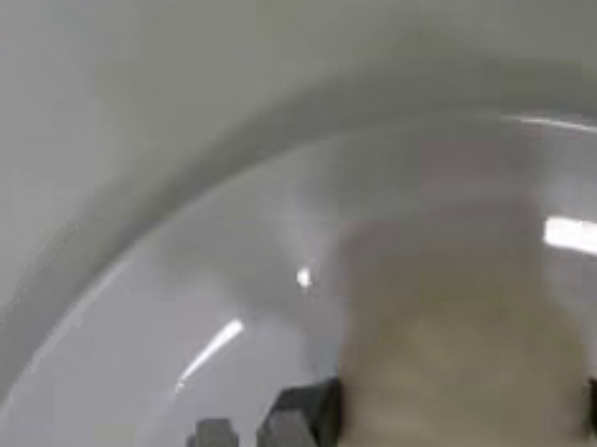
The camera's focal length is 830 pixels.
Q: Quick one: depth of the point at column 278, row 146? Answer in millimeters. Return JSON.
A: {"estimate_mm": 262}
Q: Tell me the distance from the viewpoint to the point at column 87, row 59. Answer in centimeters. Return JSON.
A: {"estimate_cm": 26.5}
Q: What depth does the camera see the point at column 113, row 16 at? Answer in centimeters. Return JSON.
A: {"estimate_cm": 26.5}
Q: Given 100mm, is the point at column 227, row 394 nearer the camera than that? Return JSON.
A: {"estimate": false}
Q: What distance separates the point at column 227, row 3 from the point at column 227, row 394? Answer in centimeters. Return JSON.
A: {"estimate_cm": 11.9}
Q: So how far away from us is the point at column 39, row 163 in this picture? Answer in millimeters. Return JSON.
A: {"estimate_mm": 265}
